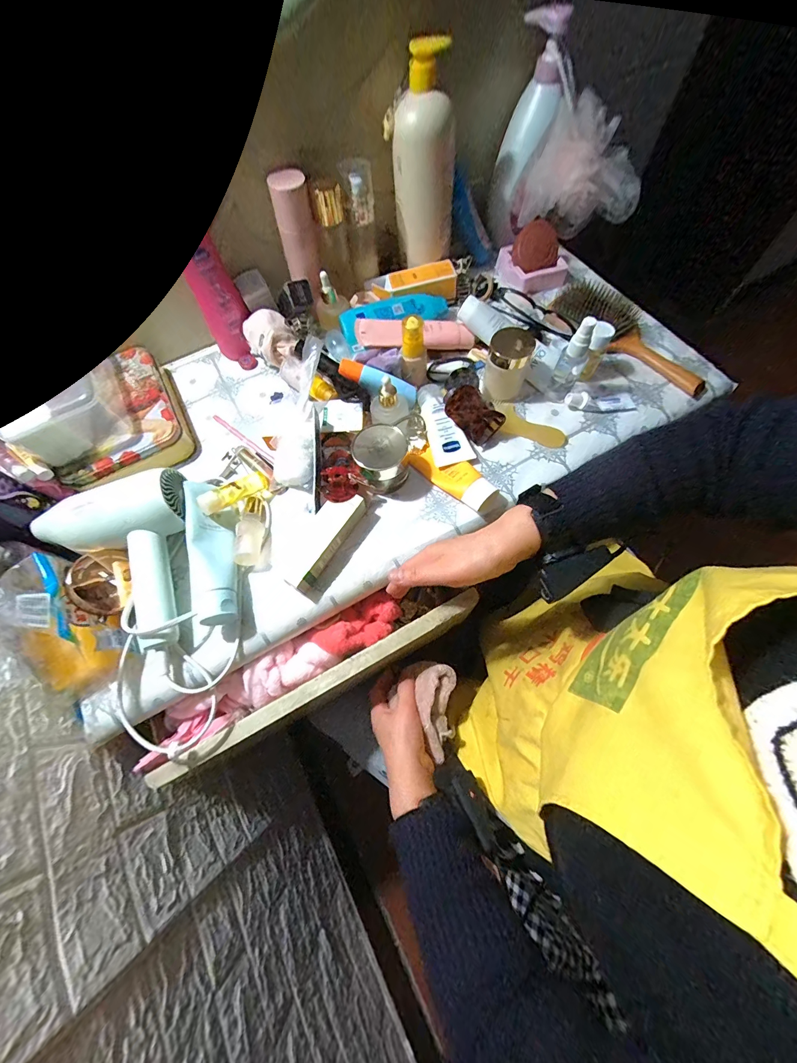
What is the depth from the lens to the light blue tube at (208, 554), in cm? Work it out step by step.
Edges: (205, 483), (217, 625)
True size parallel to the image plane ~ 16.3 cm
Apparent size = sqrt((217 - 205)**2 + (625 - 483)**2) = 143 px
Focal length ~ 360 px
Distance = focal length * true size / apparent size = 360 * 16.3 / 143 = 41.0 cm
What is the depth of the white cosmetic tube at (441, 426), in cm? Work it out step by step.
Edges: (420, 388), (458, 463)
True size parallel to the image plane ~ 10.9 cm
Apparent size = sqrt((458 - 420)**2 + (463 - 388)**2) = 84 px
Distance = focal length * true size / apparent size = 360 * 10.9 / 84 = 46.7 cm
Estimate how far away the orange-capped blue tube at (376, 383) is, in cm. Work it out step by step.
Edges: (338, 370), (416, 399)
True size parallel to the image plane ~ 11.1 cm
Apparent size = sqrt((416 - 338)**2 + (399 - 370)**2) = 83 px
Distance = focal length * true size / apparent size = 360 * 11.1 / 83 = 48.1 cm
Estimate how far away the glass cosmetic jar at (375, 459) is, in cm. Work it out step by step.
Edges: (380, 424), (380, 494)
True size parallel to the image plane ~ 8.6 cm
Apparent size = 494 - 424 = 70 px
Distance = focal length * true size / apparent size = 360 * 8.6 / 70 = 44.2 cm
